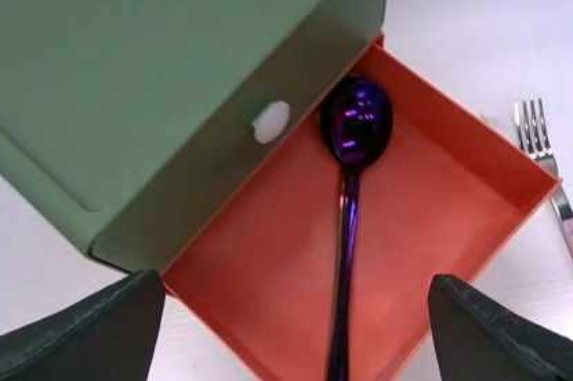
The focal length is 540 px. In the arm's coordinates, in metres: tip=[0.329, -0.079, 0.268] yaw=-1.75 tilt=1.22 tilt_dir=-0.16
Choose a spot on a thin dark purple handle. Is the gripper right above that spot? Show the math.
Thin dark purple handle: at (337, 366)
Spot straight below the gripper: (323, 351)
Error right in the image ≈ 0.009 m
Error up in the image ≈ -0.010 m
Image right, in the arm's axes = (cos(yaw), sin(yaw)) = (cos(-1.75), sin(-1.75)) = (-0.178, -0.984)
Image up, in the arm's axes = (-sin(yaw), cos(yaw)) = (0.984, -0.178)
Move = error right × image right + error up × image up = 0.009 × (-0.178, -0.984) + (-0.010) × (0.984, -0.178) = (-0.011, -0.007) m
New position = tip + move = (0.329, -0.079) + (-0.011, -0.007) = (0.318, -0.086) m
Length of the move = √((-0.011)² + (-0.007)²) = 0.013 m
Lined up (within 0.02 m)? 0.013 < 0.02, so yes
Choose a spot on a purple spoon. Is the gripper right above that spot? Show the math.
Purple spoon: at (355, 111)
Spot straight below the gripper: (323, 351)
Error right in the image ≈ 0.022 m
Error up in the image ≈ 0.137 m
Image right, in the arm's axes = (cos(yaw), sin(yaw)) = (cos(-1.75), sin(-1.75)) = (-0.178, -0.984)
Image up, in the arm's axes = (-sin(yaw), cos(yaw)) = (0.984, -0.178)
Move = error right × image right + error up × image up = 0.022 × (-0.178, -0.984) + 0.137 × (0.984, -0.178) = (0.131, -0.046) m
New position = tip + move = (0.329, -0.079) + (0.131, -0.046) = (0.460, -0.125) m
Length of the move = √(0.131² + (-0.046)²) = 0.139 m
Lined up (within 0.02 m)? 0.139 ≥ 0.02, so no
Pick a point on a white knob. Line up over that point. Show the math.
White knob: at (269, 124)
Spot straight below the gripper: (323, 351)
Error right in the image ≈ -0.019 m
Error up in the image ≈ 0.086 m
Image right, in the arm's axes = (cos(yaw), sin(yaw)) = (cos(-1.75), sin(-1.75)) = (-0.178, -0.984)
Image up, in the arm's axes = (-sin(yaw), cos(yaw)) = (0.984, -0.178)
Move = error right × image right + error up × image up = -0.019 × (-0.178, -0.984) + 0.086 × (0.984, -0.178) = (0.088, 0.003) m
New position = tip + move = (0.329, -0.079) + (0.088, 0.003) = (0.417, -0.076) m
Length of the move = √(0.088² + 0.003²) = 0.088 m
Already lined up (within 0.02 m)? 0.088 ≥ 0.02, so no
